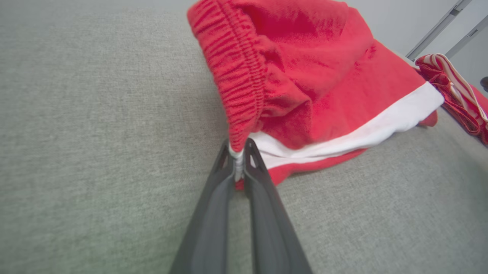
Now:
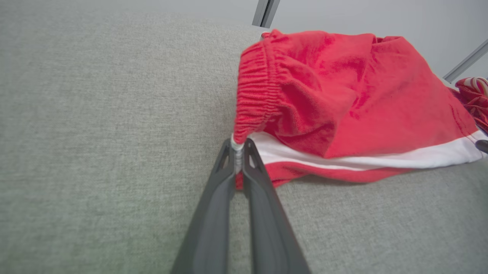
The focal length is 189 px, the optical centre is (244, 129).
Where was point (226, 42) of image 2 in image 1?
[151, 34]
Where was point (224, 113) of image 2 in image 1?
[128, 128]
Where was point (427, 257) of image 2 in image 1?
out of view
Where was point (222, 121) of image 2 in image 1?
[122, 141]
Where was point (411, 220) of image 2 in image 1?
[364, 233]
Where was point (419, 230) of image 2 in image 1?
[373, 243]
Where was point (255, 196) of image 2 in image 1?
on the gripper
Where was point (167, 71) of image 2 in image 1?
[59, 79]
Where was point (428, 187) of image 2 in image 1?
[384, 187]
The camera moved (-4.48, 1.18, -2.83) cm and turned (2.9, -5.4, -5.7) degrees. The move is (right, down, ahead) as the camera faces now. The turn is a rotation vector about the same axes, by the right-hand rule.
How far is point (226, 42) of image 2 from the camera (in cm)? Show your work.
In image 1: (151, 34)
Lens distortion: small
Corrected for the turn = (151, 34) rotated by (-2.9, 5.4, 5.7) degrees = (183, 42)
Parallax in x = 183 − 226 = -43 px
Pixels from centre = 183 − 244 = -61 px
Depth = (focal length × move right − pixels from centre × move ahead) ÷ parallax = (189 × (-4.48) − (-61) × (-2.83)) ÷ (-43) = (-846.72 − 172.63) ÷ (-43) = -1019.35 ÷ (-43) = 23.7 cm
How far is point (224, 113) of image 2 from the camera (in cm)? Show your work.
In image 1: (128, 128)
Lens distortion: small
Corrected for the turn = (128, 128) rotated by (-2.9, 5.4, 5.7) degrees = (151, 127)
Parallax in x = 151 − 224 = -73 px
Pixels from centre = 151 − 244 = -93 px
Depth = (focal length × move right − pixels from centre × move ahead) ÷ parallax = (189 × (-4.48) − (-93) × (-2.83)) ÷ (-73) = (-846.72 − 263.19) ÷ (-73) = -1109.91 ÷ (-73) = 15.2 cm
